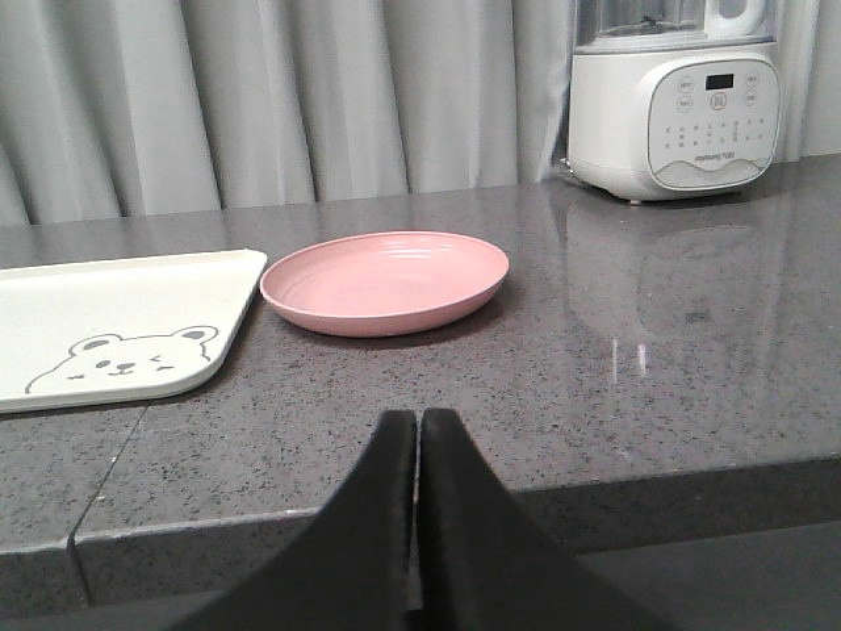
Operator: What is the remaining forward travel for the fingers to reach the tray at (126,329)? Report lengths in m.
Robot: 0.359 m
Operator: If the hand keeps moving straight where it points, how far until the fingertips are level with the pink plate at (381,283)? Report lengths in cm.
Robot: 42.0 cm
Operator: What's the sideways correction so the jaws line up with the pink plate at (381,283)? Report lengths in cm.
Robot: left by 2.9 cm
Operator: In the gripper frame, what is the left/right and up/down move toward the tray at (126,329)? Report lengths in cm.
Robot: left by 22.1 cm; down by 13.2 cm
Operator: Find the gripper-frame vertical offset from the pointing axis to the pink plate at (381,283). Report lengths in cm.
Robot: down by 11.7 cm
